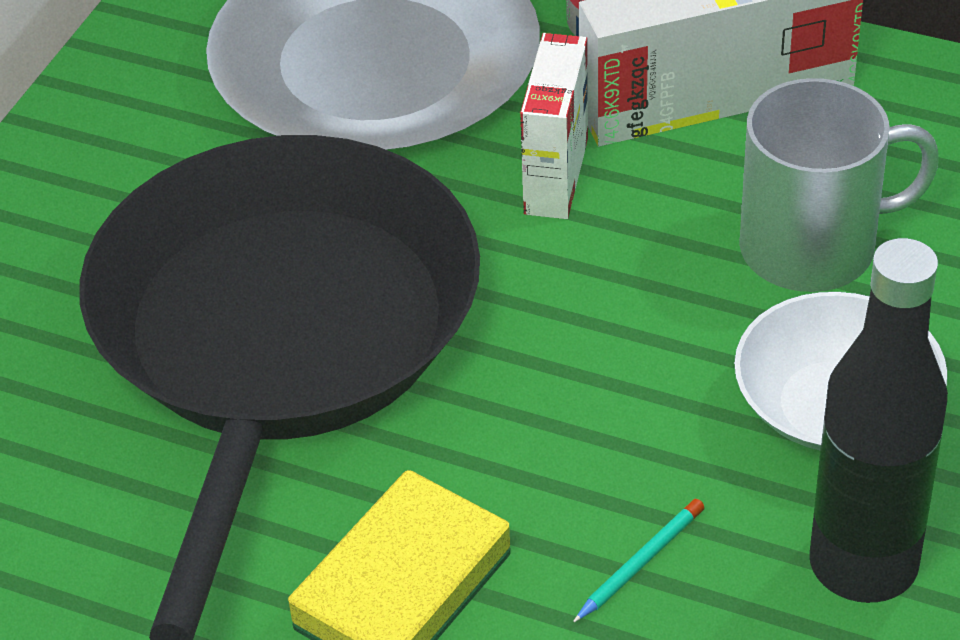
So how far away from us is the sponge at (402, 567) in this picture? 1.21 m.
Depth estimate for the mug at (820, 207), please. 1.32 m.
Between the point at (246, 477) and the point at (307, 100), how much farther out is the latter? 0.27 m.
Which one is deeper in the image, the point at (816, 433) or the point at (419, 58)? The point at (419, 58).
